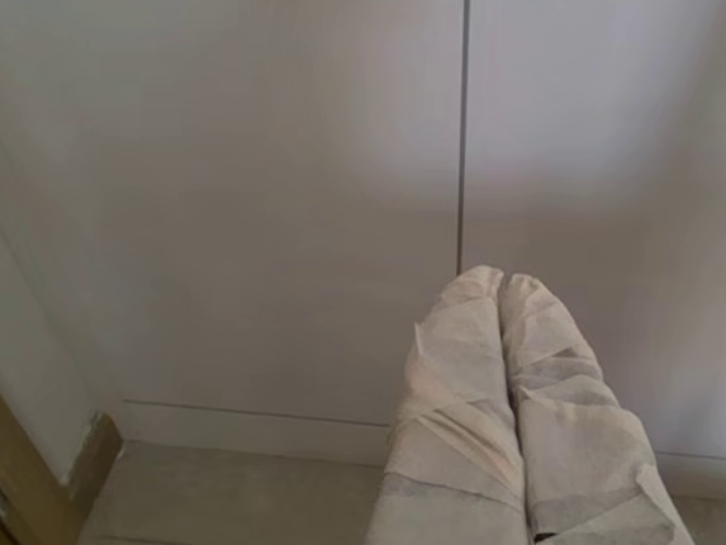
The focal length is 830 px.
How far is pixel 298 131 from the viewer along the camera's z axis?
0.783 metres

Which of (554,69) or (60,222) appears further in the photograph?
(60,222)

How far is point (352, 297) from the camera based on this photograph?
929mm

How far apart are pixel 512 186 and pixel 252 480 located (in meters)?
0.603

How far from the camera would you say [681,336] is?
2.927 ft

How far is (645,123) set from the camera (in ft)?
2.345

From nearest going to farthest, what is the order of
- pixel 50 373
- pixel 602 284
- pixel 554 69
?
pixel 554 69
pixel 602 284
pixel 50 373

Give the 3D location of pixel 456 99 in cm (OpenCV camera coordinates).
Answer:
(7.8, -14.8, 73.2)

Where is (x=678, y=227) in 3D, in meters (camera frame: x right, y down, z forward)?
(0.297, -0.043, 0.788)

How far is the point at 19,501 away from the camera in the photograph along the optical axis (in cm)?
94.7

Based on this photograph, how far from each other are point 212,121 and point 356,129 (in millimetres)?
133

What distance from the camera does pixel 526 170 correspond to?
77.0cm

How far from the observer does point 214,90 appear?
0.763 metres

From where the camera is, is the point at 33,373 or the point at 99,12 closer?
the point at 99,12

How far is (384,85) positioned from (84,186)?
1.093ft

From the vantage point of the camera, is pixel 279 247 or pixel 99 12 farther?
pixel 279 247

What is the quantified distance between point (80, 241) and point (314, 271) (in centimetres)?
25.1

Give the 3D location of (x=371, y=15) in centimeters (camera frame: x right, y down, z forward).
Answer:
(0.6, -20.4, 69.1)

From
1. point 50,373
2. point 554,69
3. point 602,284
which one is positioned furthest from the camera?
point 50,373

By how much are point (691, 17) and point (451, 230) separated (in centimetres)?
29.7

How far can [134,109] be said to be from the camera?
0.792 metres

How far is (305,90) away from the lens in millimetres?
750

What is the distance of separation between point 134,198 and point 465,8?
0.389m
